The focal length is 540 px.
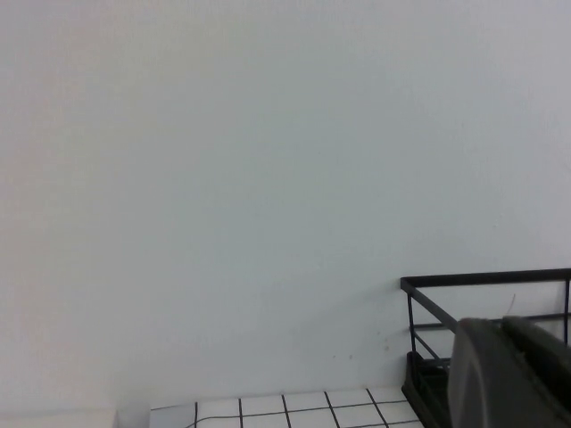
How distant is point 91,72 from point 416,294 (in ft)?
1.248

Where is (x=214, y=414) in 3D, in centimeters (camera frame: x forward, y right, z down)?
(57.3, -7.7, 20.5)

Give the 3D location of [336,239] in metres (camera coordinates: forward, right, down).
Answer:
(0.575, 0.052, 0.021)

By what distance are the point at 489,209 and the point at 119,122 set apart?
392 mm

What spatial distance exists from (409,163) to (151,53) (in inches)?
10.94

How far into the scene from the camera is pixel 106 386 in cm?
58.1

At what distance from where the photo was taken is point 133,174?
1.756 ft

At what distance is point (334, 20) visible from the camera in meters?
0.523

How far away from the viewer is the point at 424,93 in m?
0.550

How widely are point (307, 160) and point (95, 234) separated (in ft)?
0.736

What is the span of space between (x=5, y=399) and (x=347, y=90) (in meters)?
0.476

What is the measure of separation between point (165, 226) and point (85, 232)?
0.078 m

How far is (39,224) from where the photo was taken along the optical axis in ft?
1.758

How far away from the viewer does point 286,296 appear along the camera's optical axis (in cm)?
58.3

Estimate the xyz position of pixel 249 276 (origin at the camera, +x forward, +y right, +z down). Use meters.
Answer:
(0.574, -0.041, 0.061)

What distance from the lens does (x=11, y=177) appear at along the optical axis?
52.2 cm

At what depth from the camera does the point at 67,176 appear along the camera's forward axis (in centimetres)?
52.8

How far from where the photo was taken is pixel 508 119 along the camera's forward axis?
0.568m
